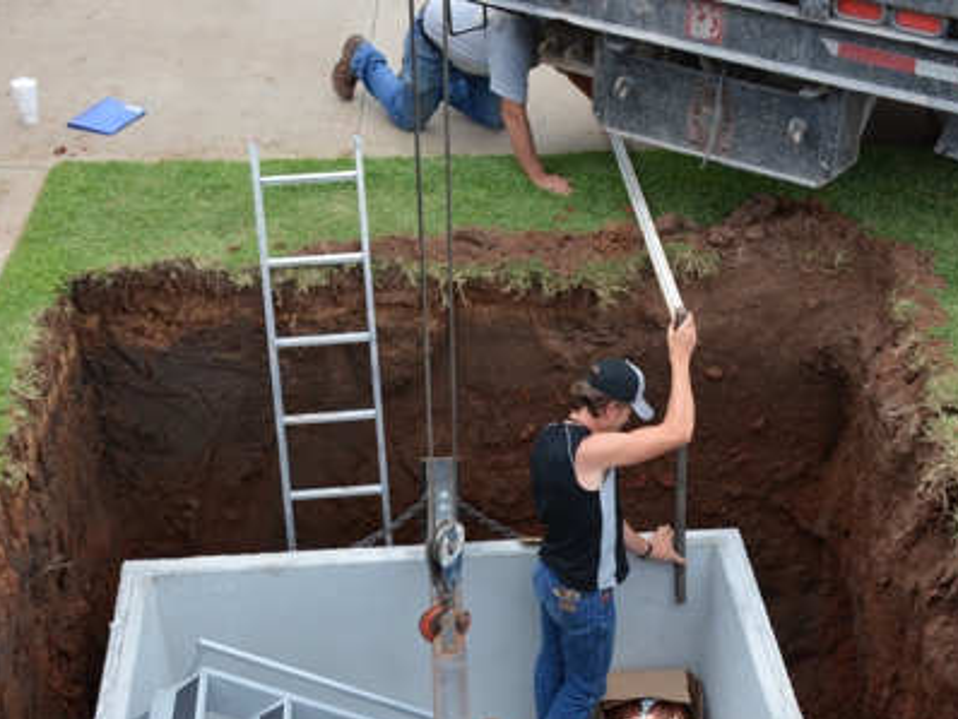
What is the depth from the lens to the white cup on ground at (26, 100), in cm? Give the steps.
Edges: (23, 76), (27, 125)
Real span across the line of sight: about 31.0 cm
Apparent span = sqrt((27 - 23)^2 + (125 - 76)^2) = 49 px
Focal length: about 1350 px
Distance from the camera = focal length * real span / apparent span = 1350 * 31.0 / 49 = 854.1 cm
